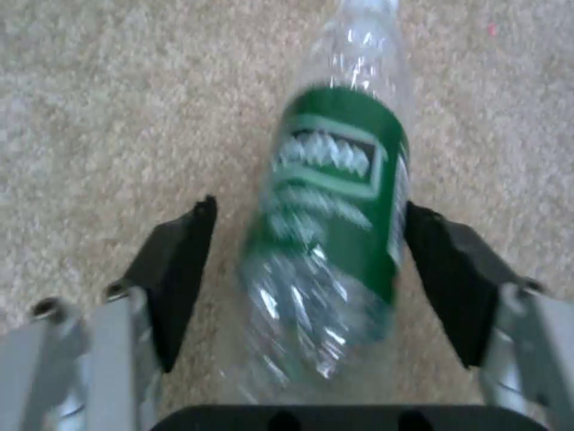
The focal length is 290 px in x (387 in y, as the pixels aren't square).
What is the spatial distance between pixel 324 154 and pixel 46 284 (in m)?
0.135

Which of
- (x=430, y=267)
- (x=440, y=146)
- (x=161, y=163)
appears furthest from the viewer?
(x=440, y=146)

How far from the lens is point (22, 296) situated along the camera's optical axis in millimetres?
131

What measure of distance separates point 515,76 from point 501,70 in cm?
1.1

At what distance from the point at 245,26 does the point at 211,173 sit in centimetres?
9.1

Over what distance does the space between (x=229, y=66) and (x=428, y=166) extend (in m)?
0.138

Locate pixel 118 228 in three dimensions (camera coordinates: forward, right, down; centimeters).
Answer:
(14.6, -8.6, 0.5)

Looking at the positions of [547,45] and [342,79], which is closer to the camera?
[342,79]

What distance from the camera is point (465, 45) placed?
229 mm

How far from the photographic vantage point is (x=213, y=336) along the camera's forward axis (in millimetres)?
141

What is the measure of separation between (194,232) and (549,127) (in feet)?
0.841

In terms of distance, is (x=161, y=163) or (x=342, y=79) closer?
(x=342, y=79)

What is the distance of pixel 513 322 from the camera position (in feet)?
0.256

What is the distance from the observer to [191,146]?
0.548ft

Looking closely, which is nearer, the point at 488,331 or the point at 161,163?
the point at 488,331

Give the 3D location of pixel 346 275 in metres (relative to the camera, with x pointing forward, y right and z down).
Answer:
(0.100, 0.020, 0.015)

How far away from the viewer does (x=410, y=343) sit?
0.494ft

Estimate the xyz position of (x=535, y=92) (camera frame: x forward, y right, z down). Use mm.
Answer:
(224, 191, -72)

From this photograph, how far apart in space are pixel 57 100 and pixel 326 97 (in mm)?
153

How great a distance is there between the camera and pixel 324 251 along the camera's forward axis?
3.98 inches

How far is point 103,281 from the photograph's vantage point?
13.9 centimetres

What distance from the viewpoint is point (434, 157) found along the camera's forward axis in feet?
0.625

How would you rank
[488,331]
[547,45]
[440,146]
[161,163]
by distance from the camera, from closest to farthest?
[488,331] → [161,163] → [440,146] → [547,45]
